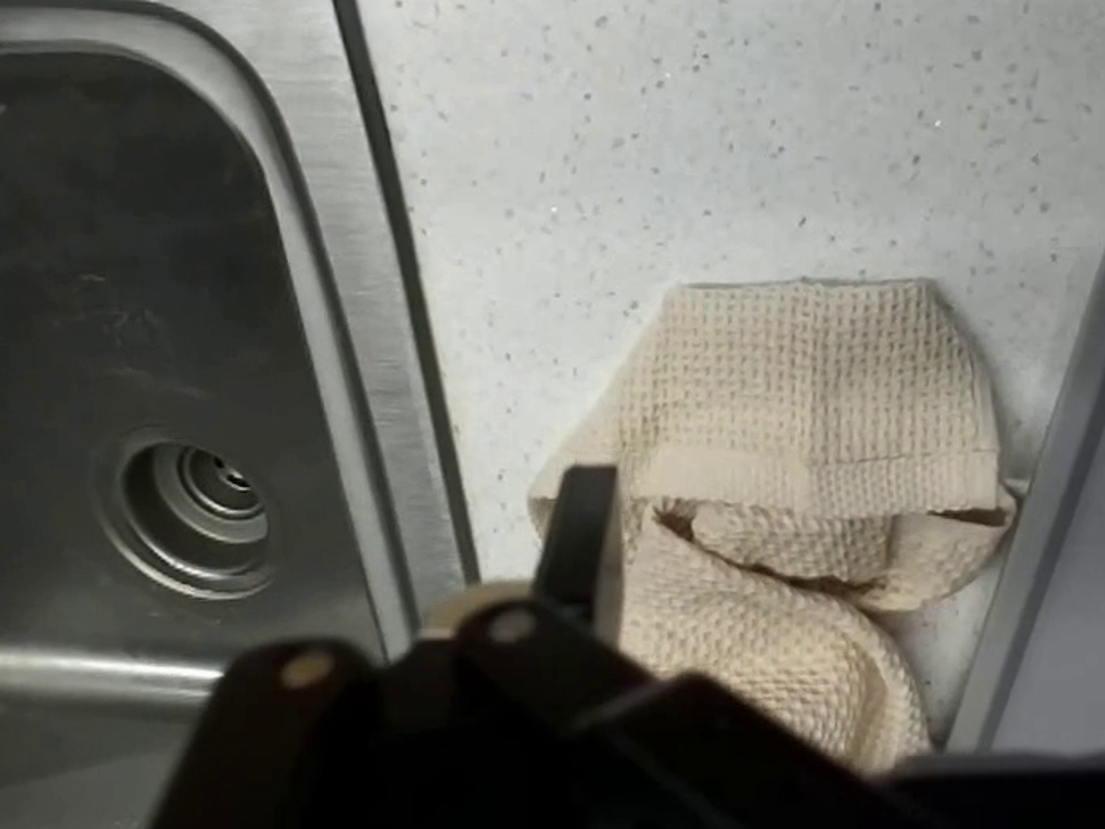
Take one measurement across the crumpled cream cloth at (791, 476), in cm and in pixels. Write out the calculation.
Actual size: about 14.1 cm
Endpoints: (606, 388), (985, 569)
Apparent size = sqrt((985 - 606)^2 + (569 - 388)^2) = 420 px
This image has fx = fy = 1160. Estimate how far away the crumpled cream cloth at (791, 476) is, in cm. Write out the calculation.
Depth = focal length * actual size / apparent size = 1160 * 14.1 / 420 = 38.9 cm
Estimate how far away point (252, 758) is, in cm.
9.5
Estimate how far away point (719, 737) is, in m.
0.090
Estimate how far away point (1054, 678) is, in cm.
43.4
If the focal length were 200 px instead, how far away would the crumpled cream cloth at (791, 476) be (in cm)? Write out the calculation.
Depth = focal length * actual size / apparent size = 200 * 14.1 / 420 = 6.7 cm
